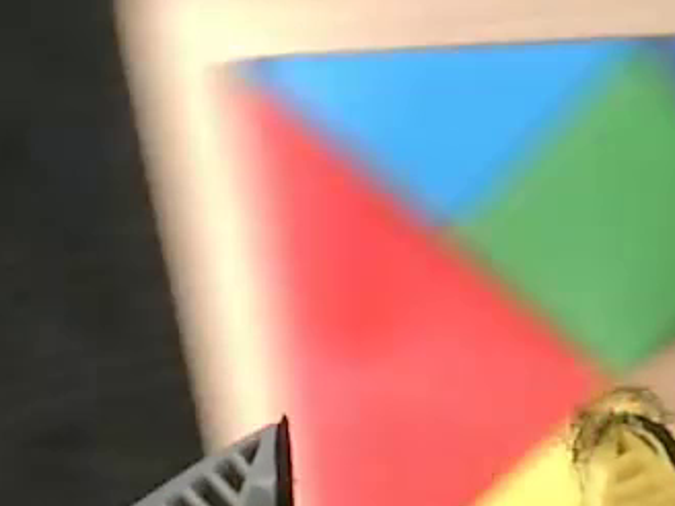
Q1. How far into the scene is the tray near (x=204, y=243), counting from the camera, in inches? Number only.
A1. 5.2

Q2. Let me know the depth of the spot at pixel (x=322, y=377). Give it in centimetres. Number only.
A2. 13.9

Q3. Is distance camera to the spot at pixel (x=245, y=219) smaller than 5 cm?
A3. No

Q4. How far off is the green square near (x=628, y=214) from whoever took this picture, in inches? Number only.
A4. 5.1

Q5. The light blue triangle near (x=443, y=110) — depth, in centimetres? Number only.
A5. 12.4

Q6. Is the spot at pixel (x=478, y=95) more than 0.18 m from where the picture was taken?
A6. No

